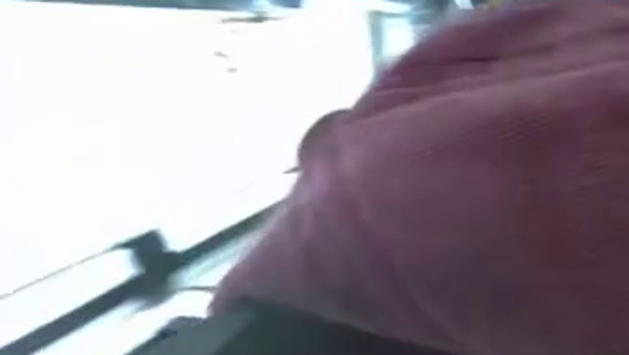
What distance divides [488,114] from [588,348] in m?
0.034

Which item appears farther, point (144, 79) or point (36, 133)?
point (144, 79)

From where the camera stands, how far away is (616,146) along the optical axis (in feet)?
0.238

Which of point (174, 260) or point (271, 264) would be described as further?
point (174, 260)

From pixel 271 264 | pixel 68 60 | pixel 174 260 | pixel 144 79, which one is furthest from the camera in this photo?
pixel 144 79

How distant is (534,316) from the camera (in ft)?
0.248

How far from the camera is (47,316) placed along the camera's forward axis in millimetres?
1362

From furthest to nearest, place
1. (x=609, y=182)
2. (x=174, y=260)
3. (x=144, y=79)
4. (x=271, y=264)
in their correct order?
(x=144, y=79) → (x=174, y=260) → (x=271, y=264) → (x=609, y=182)

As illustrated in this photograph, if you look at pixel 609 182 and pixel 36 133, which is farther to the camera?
pixel 36 133

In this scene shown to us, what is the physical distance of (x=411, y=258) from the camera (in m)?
0.082

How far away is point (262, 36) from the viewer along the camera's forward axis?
10.424 feet

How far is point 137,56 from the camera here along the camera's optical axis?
227.6 cm

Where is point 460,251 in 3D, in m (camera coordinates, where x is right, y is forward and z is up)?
(0.020, 0.079, -0.010)

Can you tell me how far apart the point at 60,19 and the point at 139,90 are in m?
0.377

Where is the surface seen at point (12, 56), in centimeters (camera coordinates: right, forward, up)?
(-82.4, 182.1, 32.9)

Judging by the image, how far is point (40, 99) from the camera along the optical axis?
6.244 ft

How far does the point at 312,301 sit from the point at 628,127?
0.051 meters

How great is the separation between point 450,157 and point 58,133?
2.037 m

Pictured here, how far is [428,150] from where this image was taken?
83 millimetres

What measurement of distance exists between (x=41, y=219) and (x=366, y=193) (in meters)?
1.982

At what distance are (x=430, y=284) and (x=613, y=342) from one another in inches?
0.97

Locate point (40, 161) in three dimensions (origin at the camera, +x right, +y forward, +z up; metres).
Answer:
(-0.790, 1.897, 0.042)

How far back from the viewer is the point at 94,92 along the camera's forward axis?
208.2 centimetres
